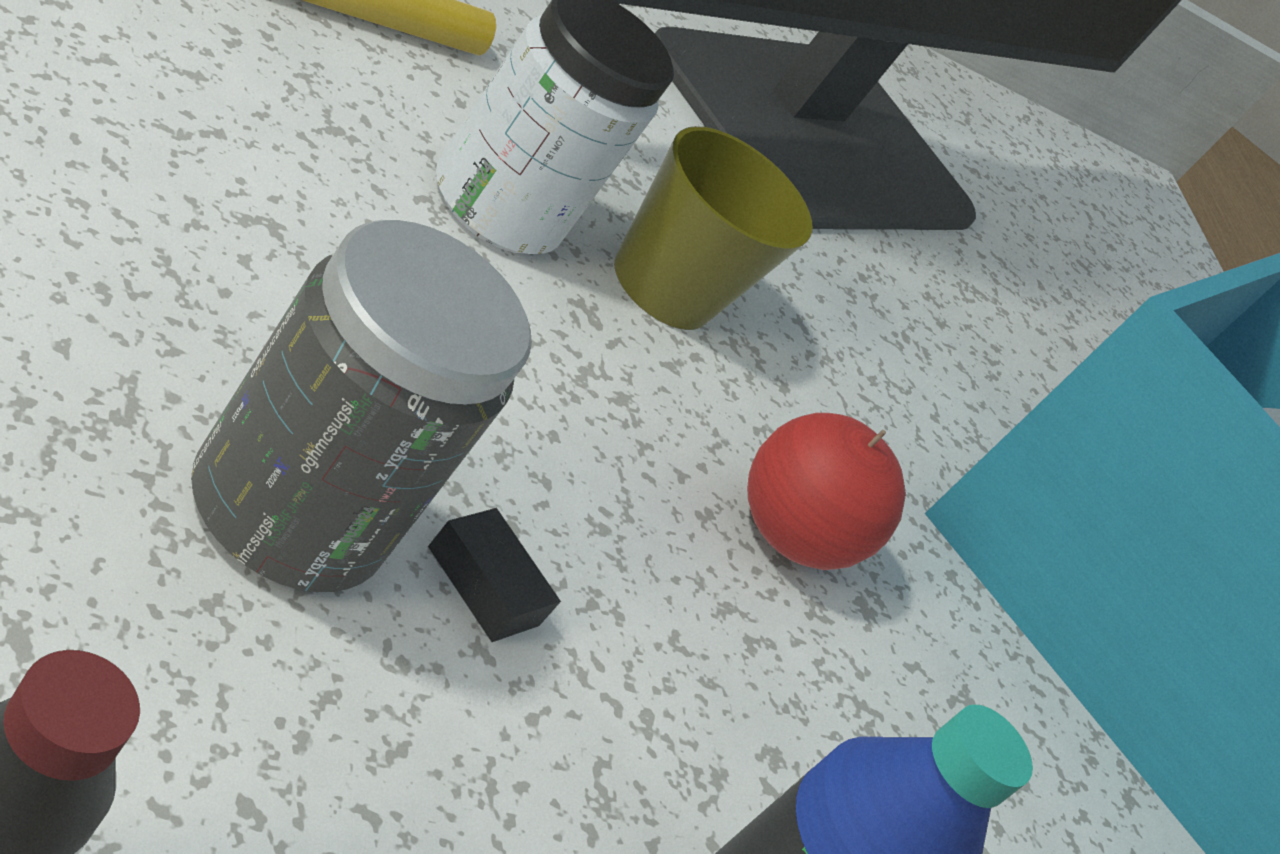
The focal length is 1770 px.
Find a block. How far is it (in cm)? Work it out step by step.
Position in the image: (494, 574)
Edges: (457, 518), (530, 628)
Size in pixels = √((530 − 457)² + (628 − 518)²) = 132 px
Physical size ≈ 5.2 cm
Distance from the camera = focal length × physical size / size in pixels = 1770 × 5.2 / 132 = 69.7 cm
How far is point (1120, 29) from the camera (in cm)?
125.2
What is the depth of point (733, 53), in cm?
114.5
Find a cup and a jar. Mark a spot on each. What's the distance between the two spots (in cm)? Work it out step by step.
Cup: at (696, 243), depth ≈ 86.7 cm
Jar: at (554, 124), depth ≈ 81.7 cm
Gap in the image plane ≈ 8.4 cm
Depth gap = 86.7 − 81.7 = 5.0 cm
Straight-line distance = √(gap in the image plane² + depth gap²) = √(8.4² + 5.0²) = 9.8 cm
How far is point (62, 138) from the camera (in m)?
0.74
